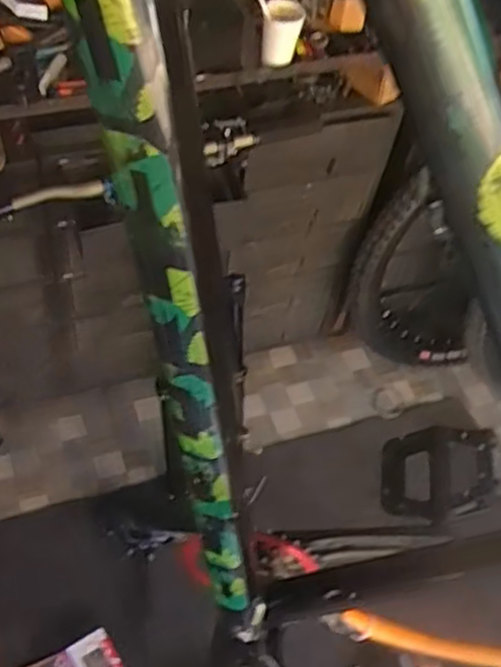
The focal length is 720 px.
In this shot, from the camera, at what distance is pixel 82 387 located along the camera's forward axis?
1823mm

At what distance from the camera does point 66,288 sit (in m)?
1.63

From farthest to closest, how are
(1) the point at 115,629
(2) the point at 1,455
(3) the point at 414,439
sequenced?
(2) the point at 1,455 > (1) the point at 115,629 > (3) the point at 414,439

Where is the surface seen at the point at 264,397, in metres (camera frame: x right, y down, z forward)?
(0.037, 0.180, 2.038)

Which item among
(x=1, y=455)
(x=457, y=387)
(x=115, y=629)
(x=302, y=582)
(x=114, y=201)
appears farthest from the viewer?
(x=457, y=387)

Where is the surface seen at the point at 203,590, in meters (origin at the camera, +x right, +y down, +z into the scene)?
(-0.101, 0.558, 1.540)

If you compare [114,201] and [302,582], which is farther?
[114,201]

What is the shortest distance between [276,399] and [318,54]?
0.96m

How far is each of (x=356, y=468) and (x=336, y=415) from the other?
21.3cm

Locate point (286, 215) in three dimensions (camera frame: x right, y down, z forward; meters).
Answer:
(0.079, -0.267, 1.684)

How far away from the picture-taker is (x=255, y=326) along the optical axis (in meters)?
2.02

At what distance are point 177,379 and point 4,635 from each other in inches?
53.73

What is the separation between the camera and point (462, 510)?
66.1 cm

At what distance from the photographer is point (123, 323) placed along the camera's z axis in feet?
5.71

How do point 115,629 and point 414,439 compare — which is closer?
point 414,439

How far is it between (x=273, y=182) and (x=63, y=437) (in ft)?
2.73

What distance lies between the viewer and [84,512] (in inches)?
64.67

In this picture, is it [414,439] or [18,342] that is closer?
[414,439]

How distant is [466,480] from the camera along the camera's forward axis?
69.0 cm

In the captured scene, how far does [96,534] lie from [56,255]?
2.110 feet

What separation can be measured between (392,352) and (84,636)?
1132 millimetres

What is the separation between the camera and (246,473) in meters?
1.88

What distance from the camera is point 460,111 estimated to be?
277mm
